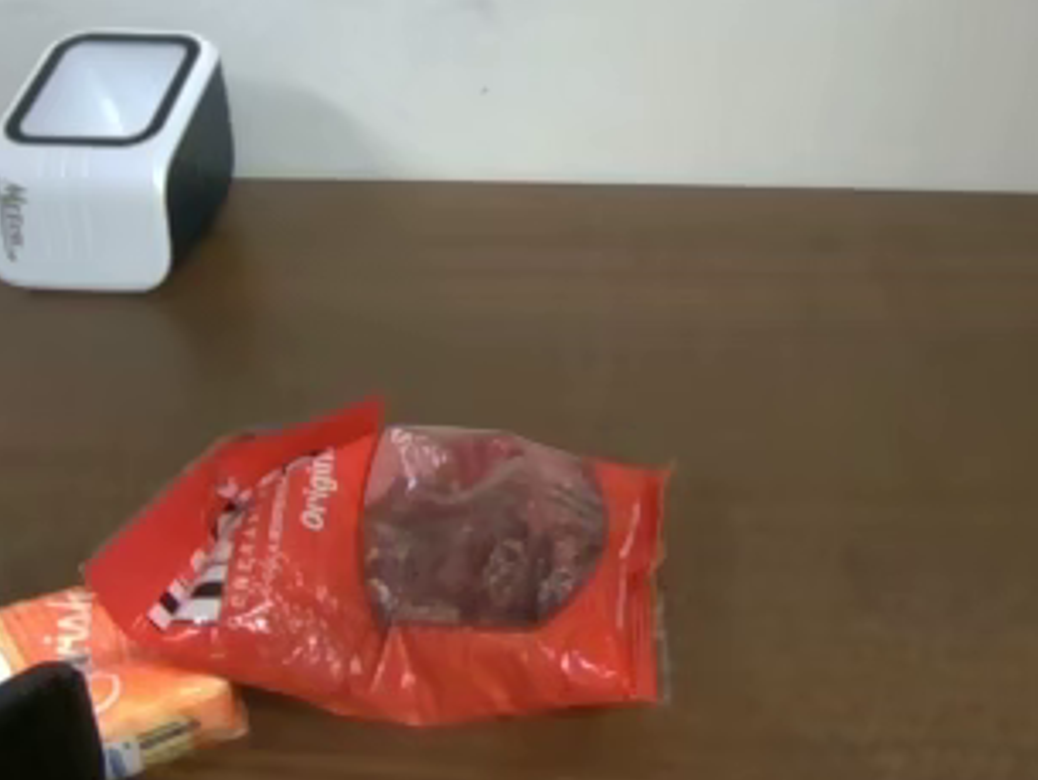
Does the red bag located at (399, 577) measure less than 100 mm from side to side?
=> yes
